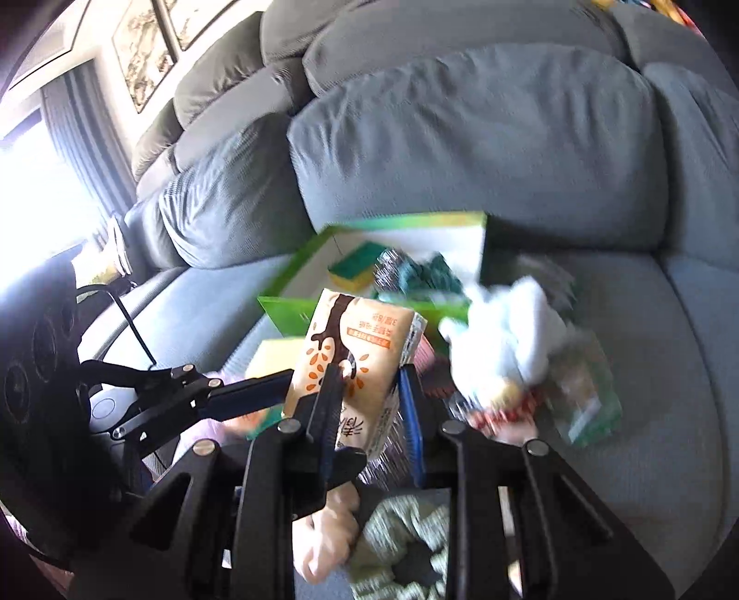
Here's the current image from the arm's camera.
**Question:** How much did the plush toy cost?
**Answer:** Can't tell from the photo.

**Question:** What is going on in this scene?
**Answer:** A black gripper is holding a small printed packet in front of a grey sofa. Various small items, including a plush toy and scrunchies, are spread on the seat around an open box. A bright window with a curtain is at the left, and framed pictures hang on the wall.

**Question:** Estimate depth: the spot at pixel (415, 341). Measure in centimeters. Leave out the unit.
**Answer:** 12.7

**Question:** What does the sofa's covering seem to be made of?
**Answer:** It seems to be made of grey fabric.

